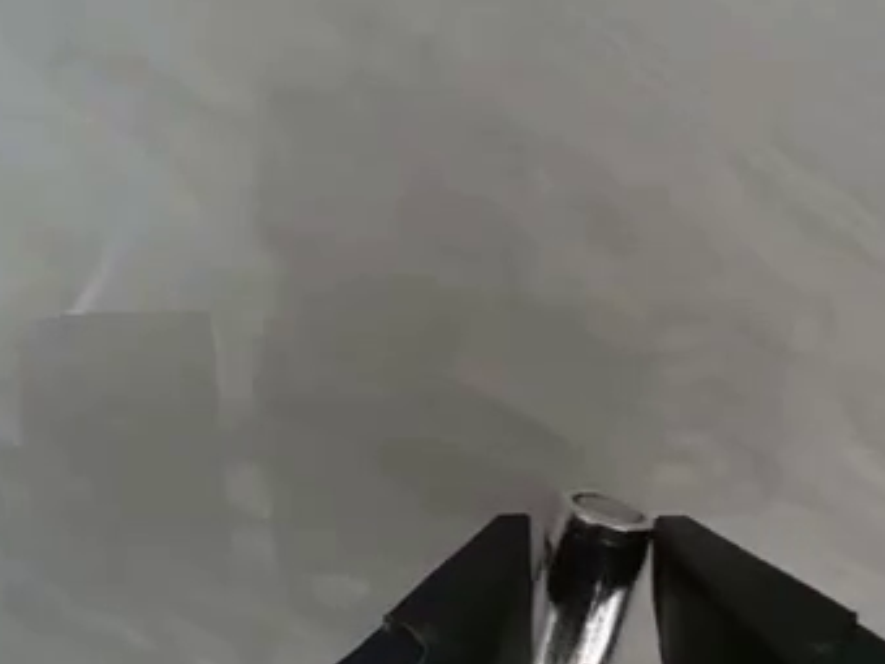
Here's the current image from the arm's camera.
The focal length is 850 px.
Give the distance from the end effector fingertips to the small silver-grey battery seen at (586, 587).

About 0.5 centimetres straight-line.

